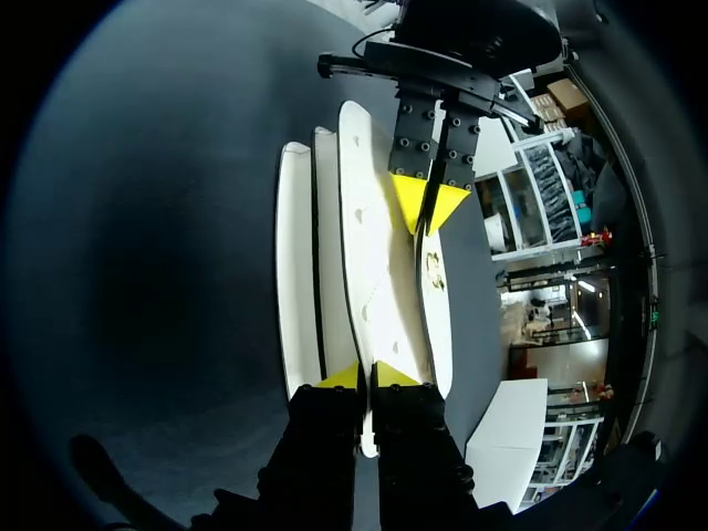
How much is the distance from pixel (402,342) to pixel (226,321), in meters? 0.10 metres
How much is the distance from pixel (561,340) to pixel (532,346), in meters? 0.56 metres
How much is the distance from pixel (540,372) to pixel (530,347), in meters? 0.50 metres
